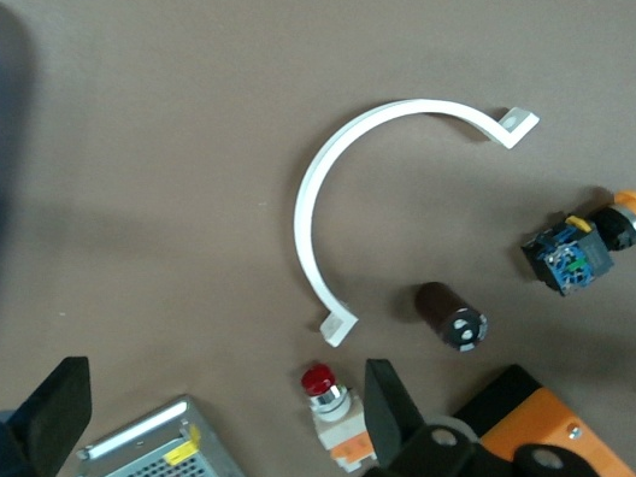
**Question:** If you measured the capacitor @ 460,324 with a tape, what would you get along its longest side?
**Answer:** about 5.3 cm

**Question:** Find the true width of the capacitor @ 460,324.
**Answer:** about 2.8 cm

